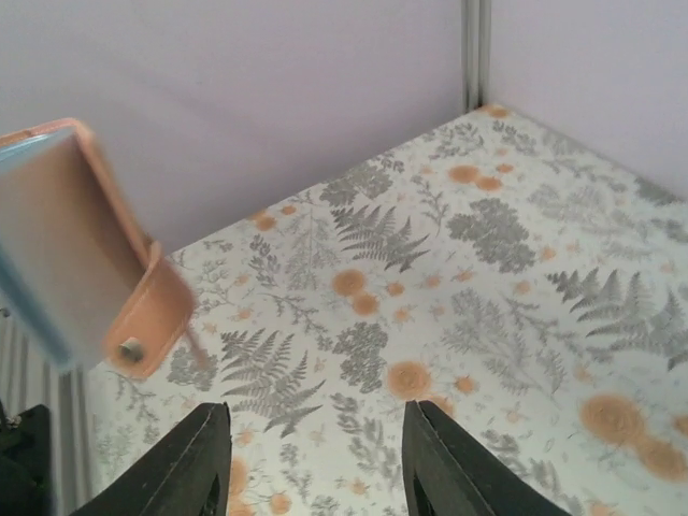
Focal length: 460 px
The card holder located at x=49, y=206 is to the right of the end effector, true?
no
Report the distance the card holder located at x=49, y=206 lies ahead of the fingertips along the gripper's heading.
0.073 meters
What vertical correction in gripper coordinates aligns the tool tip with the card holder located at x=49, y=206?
up: 0.022 meters
